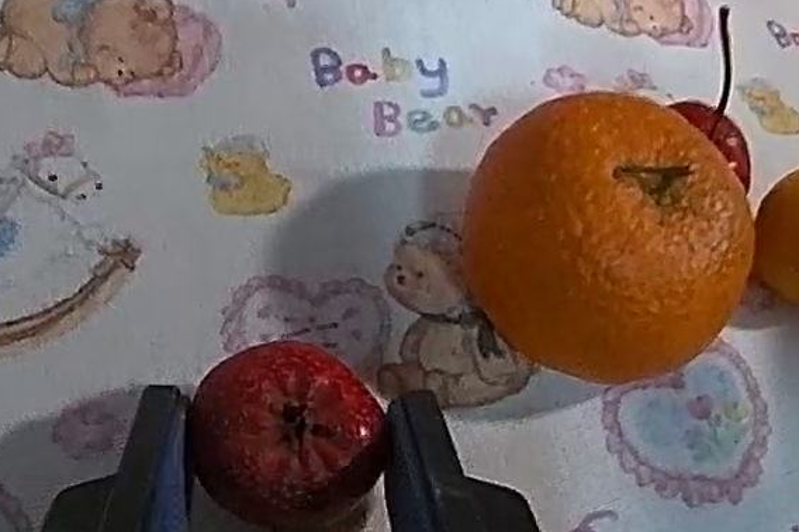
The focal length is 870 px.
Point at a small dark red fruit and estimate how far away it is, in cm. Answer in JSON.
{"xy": [286, 434], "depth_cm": 11.2}
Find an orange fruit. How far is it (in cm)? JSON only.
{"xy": [606, 224], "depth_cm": 12.1}
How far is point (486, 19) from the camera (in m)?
0.19
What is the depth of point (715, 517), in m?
0.13
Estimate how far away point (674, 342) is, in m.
0.12
